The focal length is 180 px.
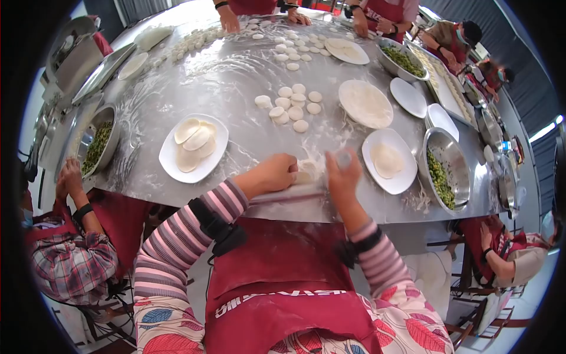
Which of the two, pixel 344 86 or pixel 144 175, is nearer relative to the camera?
pixel 144 175

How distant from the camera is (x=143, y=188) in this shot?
0.365 m

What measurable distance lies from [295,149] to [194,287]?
3.416 feet

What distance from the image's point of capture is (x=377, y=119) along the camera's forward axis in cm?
44.2

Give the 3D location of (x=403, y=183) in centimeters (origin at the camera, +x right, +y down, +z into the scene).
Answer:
(31.4, 1.4, 44.4)

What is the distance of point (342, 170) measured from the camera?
0.318 meters

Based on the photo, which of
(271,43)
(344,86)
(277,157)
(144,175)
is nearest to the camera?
(277,157)

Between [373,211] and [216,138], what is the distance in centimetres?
43.0

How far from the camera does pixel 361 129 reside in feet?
1.592

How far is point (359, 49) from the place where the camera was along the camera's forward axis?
586mm

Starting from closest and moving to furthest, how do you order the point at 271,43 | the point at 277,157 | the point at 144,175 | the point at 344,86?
the point at 277,157 < the point at 144,175 < the point at 344,86 < the point at 271,43

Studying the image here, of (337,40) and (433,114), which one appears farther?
(337,40)

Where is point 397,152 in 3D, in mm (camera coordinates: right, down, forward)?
(302, -74, 457)

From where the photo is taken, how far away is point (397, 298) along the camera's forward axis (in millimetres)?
227

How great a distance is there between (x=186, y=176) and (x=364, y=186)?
43.9 centimetres

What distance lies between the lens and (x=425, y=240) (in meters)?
1.173

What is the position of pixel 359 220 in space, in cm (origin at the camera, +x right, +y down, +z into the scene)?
(13.1, 8.1, 32.7)

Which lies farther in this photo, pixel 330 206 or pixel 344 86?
pixel 344 86

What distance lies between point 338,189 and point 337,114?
267mm

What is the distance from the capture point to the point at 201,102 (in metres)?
0.456

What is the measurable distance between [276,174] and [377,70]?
2.125 feet

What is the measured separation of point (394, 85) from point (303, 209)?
60.1 centimetres

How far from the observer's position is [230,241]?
283 mm
